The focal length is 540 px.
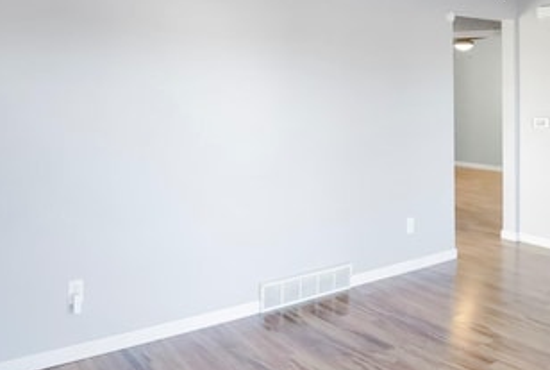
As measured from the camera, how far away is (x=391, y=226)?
4.52m

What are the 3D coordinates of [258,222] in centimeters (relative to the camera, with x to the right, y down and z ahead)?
(-12, 24, 370)

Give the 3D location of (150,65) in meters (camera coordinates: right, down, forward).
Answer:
(-0.74, -0.71, 3.08)

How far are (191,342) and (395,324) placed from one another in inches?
50.9

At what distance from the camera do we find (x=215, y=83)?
336cm

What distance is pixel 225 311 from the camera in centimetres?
361

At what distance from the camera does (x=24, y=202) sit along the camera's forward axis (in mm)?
2771

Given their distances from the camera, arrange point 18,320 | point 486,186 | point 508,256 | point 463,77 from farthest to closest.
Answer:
point 463,77 → point 486,186 → point 508,256 → point 18,320

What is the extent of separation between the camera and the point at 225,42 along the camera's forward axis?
336 centimetres

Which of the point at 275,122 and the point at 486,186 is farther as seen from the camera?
the point at 486,186

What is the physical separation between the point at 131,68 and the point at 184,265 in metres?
1.25

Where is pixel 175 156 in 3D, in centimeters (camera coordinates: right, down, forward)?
(-61, -18, 326)

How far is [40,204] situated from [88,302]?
63cm

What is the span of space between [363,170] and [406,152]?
508 mm

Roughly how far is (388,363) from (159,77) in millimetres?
2049

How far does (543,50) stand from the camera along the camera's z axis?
5142mm

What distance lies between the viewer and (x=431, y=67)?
15.1 feet

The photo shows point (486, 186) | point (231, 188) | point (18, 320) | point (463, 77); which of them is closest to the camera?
point (18, 320)

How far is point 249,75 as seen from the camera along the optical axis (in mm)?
3504

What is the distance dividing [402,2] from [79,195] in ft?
9.65

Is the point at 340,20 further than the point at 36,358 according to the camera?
Yes

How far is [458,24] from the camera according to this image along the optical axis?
6806mm

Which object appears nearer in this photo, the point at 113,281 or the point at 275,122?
the point at 113,281
